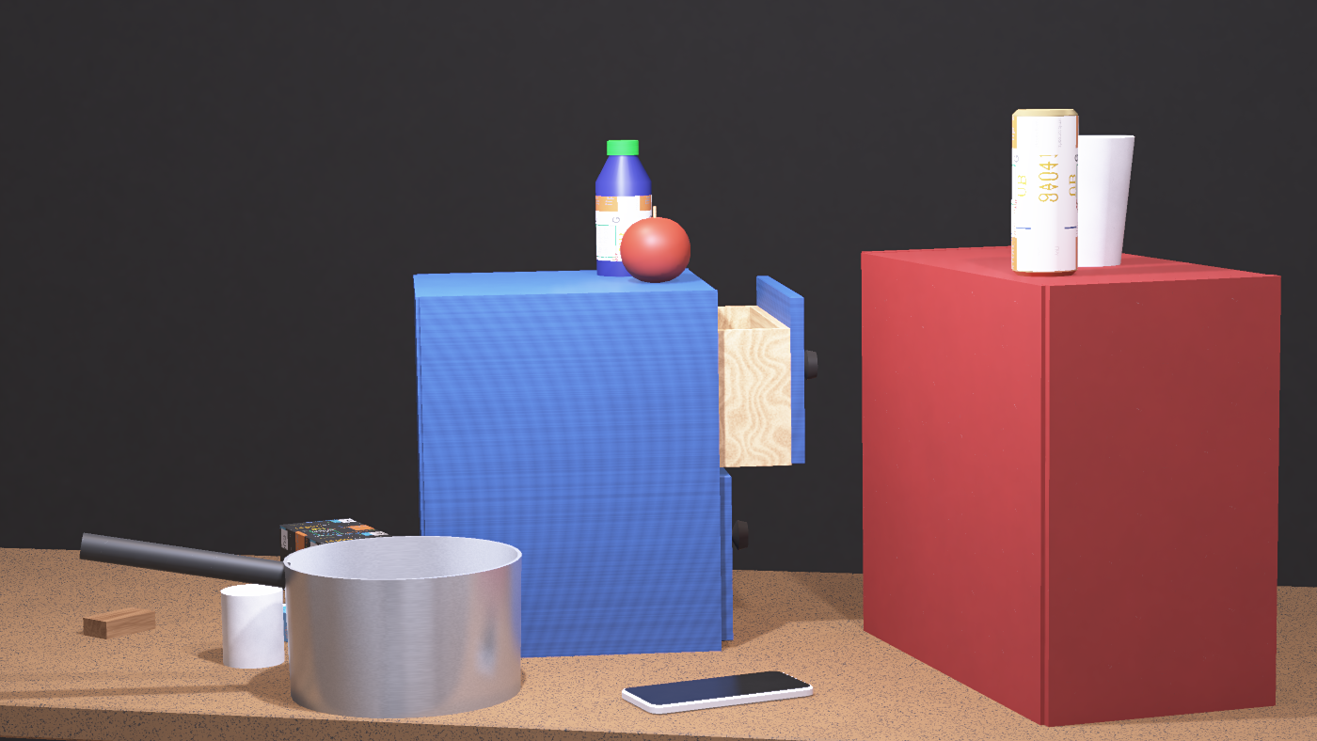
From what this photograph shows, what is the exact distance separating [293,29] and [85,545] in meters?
2.92

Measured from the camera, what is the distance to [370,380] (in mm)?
5138

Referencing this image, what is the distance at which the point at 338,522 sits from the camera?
9.114ft

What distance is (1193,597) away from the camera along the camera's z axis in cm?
220.3

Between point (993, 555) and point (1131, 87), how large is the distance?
283.8cm

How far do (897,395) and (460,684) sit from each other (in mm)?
480

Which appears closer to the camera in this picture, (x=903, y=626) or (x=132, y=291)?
(x=903, y=626)

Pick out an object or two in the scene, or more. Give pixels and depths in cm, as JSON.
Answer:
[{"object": "cup", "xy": [1102, 197], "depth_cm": 230.4}, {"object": "phone", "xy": [716, 692], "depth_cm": 227.4}]

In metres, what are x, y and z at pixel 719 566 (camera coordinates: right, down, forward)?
(0.054, 0.175, 2.459)

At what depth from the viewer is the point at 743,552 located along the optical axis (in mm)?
5115

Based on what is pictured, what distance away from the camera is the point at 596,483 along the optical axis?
243.9cm

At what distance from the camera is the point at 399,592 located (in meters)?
2.22

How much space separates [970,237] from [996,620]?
2.81 meters

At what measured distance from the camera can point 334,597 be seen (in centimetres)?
223.4

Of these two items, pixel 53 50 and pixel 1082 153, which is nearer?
pixel 1082 153

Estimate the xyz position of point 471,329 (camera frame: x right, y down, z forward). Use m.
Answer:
(-0.164, -0.036, 2.413)

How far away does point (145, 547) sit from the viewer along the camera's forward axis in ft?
7.48

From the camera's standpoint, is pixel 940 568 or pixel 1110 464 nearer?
pixel 1110 464
